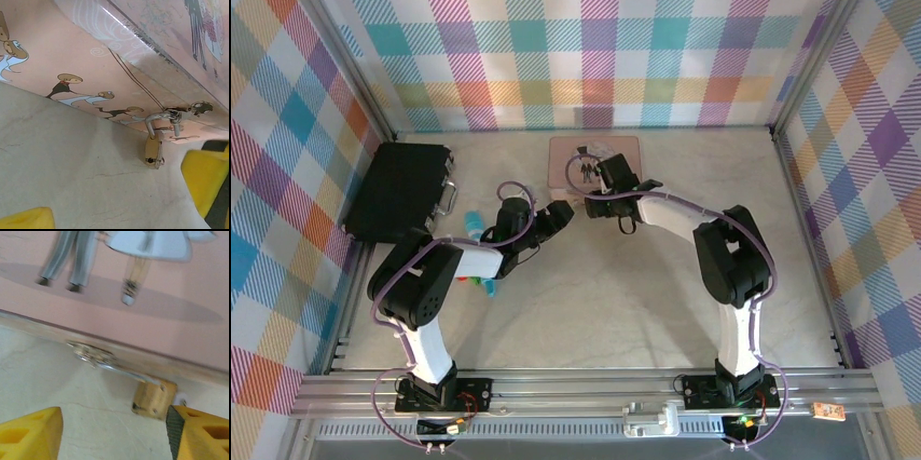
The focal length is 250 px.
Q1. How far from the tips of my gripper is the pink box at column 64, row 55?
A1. approximately 3.1 inches

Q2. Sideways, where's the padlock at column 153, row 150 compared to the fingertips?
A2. right 0.6 inches

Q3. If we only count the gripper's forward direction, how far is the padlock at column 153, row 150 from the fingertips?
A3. approximately 5.0 inches

